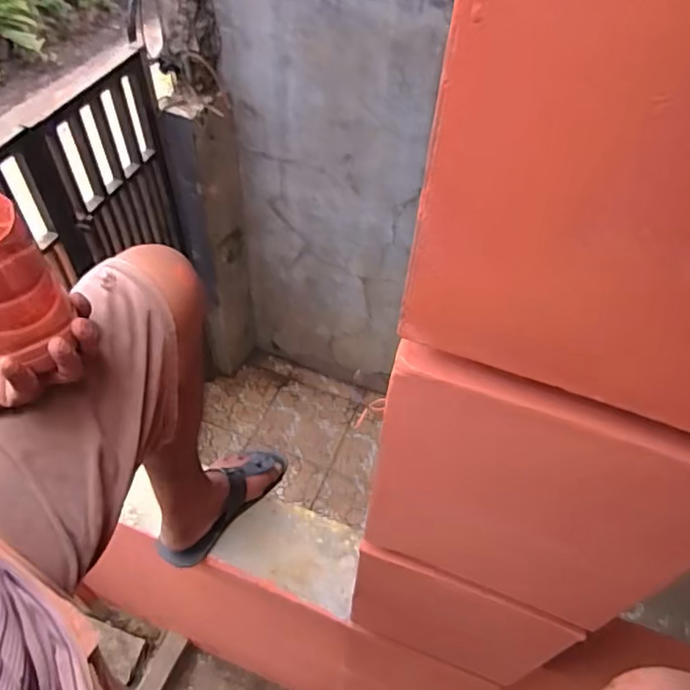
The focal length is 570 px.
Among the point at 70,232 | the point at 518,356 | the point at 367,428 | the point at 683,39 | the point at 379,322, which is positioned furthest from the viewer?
the point at 367,428

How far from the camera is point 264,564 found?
948mm

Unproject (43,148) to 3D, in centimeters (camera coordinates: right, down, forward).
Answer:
(-76.0, -48.3, 153.6)

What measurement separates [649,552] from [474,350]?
0.24 m

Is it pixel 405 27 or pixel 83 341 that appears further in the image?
pixel 405 27

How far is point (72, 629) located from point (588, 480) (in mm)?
456

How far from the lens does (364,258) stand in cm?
230.7

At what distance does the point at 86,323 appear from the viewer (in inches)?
20.45

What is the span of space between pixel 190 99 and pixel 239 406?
1.38 meters

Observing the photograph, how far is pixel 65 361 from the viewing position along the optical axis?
0.50 metres

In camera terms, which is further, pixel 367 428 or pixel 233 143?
pixel 367 428

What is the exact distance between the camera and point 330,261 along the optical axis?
7.823 ft

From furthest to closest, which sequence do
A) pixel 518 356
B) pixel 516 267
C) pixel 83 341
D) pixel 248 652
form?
pixel 248 652, pixel 83 341, pixel 518 356, pixel 516 267

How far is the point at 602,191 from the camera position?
0.25 m

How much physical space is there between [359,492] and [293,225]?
1155 millimetres

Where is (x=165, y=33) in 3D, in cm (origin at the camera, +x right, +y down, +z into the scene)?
(-54.5, -93.7, 189.0)

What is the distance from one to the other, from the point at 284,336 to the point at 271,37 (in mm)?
1391

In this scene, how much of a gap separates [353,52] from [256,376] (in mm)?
1594

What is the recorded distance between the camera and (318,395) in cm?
286.1

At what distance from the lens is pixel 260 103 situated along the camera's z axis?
2029mm

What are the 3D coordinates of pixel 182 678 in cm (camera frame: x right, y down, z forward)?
(-59.9, 123.6, 197.5)

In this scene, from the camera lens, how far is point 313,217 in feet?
7.50

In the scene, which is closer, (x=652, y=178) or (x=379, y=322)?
(x=652, y=178)
